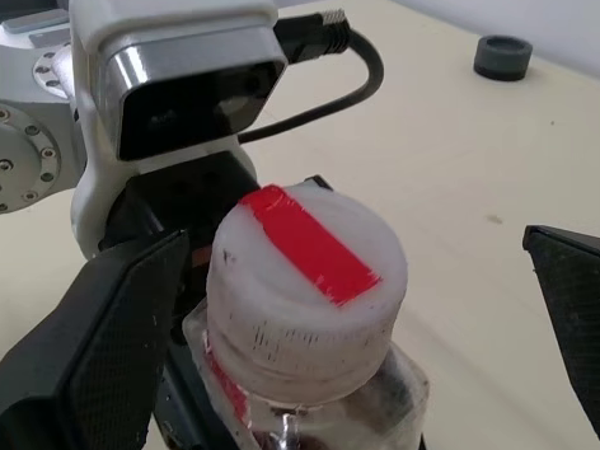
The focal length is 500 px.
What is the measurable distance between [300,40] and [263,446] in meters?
0.109

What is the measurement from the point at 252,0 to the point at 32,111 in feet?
0.402

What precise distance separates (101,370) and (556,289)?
7.8cm

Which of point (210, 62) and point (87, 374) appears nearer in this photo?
point (87, 374)

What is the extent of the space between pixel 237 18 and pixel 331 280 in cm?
6.6

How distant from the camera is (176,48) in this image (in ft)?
0.356

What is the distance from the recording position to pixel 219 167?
0.545 ft

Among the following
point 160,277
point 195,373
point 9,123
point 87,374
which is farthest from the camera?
point 9,123

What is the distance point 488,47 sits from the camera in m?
0.610

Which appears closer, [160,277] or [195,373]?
[160,277]

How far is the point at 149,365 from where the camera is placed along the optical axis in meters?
0.079

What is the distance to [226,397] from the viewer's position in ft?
0.374

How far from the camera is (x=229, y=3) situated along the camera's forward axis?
4.46 inches

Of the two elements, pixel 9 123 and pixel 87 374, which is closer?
pixel 87 374

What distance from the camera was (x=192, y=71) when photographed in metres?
0.109

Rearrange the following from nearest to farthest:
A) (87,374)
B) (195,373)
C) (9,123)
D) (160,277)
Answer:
(87,374) < (160,277) < (195,373) < (9,123)

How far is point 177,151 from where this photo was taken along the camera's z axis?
0.154 m

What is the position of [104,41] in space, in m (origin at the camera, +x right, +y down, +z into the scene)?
(-0.042, -0.040, 0.106)

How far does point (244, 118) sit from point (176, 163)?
0.029 m

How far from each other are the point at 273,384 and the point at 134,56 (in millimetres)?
75

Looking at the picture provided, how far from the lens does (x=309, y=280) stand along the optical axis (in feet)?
0.311

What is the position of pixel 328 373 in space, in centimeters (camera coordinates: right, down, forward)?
(0.6, 2.9, 9.9)

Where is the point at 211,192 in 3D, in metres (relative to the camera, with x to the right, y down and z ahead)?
(-0.028, -0.010, 0.159)
